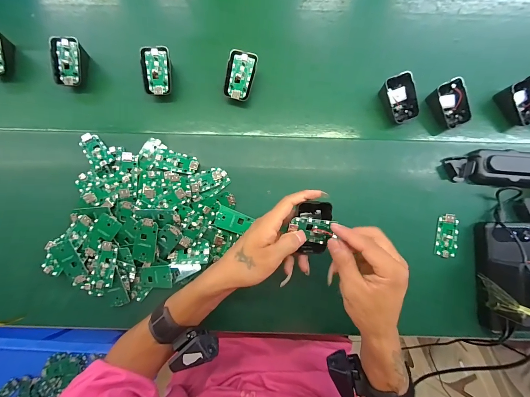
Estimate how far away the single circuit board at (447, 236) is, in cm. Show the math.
Edges: (448, 213), (445, 258)
Physical size ≈ 6.8 cm
Size in the image = √((448 − 445)² + (258 − 213)²) = 45 px
Focal length ≈ 270 px
Depth = focal length × physical size / size in the image = 270 × 6.8 / 45 = 40.8 cm
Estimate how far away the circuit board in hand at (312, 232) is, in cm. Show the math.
Edges: (287, 228), (336, 236)
Physical size ≈ 6.1 cm
Size in the image = √((336 − 287)² + (236 − 228)²) = 50 px
Depth = focal length × physical size / size in the image = 270 × 6.1 / 50 = 32.9 cm
